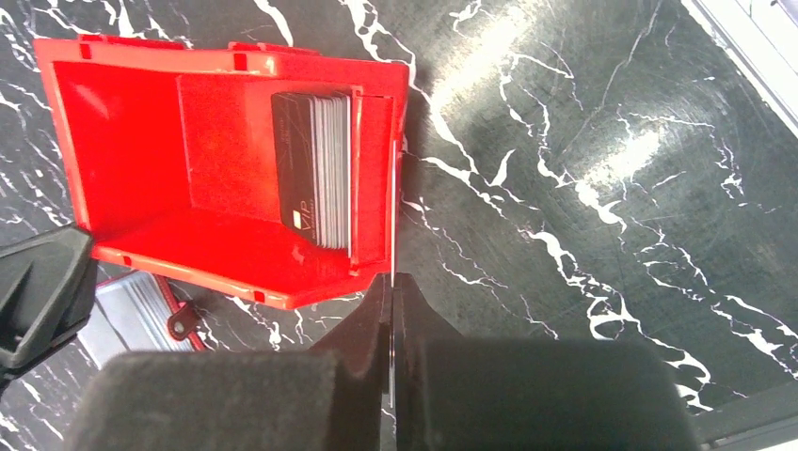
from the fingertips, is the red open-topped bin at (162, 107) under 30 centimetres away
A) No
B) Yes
B) Yes
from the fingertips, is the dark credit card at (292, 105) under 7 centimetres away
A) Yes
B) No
B) No
